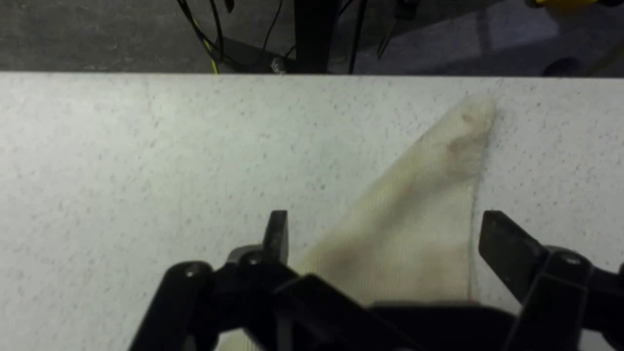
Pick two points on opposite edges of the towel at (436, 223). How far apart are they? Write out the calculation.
Actual size ≈ 7.4 cm
Endpoints: (383, 173), (472, 258)
Apparent size = √((472 - 383)² + (258 - 173)²) = 123 px
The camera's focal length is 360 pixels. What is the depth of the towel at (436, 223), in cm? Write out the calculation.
Depth = focal length · actual size / apparent size = 360 · 7.4 / 123 = 21.7 cm
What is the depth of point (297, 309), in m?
0.087
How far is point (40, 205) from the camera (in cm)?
21.3
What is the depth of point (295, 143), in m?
0.220
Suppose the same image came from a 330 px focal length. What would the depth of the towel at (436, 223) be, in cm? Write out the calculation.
Depth = focal length · actual size / apparent size = 330 · 7.4 / 123 = 19.9 cm
